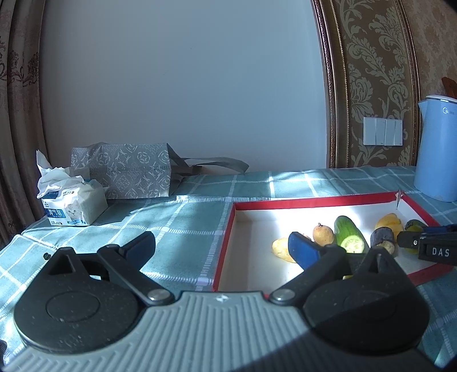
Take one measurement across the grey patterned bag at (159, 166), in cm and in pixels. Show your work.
Actual size: about 11.3 cm
Opposite edges: (159, 143), (159, 196)
Apparent size = 196 - 143 = 53 px
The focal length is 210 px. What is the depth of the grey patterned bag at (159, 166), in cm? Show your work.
Depth = focal length * actual size / apparent size = 210 * 11.3 / 53 = 44.8 cm
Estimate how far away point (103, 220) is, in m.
0.386
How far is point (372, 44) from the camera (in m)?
0.446
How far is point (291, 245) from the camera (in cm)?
12.6
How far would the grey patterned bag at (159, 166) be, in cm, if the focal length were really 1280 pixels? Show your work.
Depth = focal length * actual size / apparent size = 1280 * 11.3 / 53 = 272.9 cm
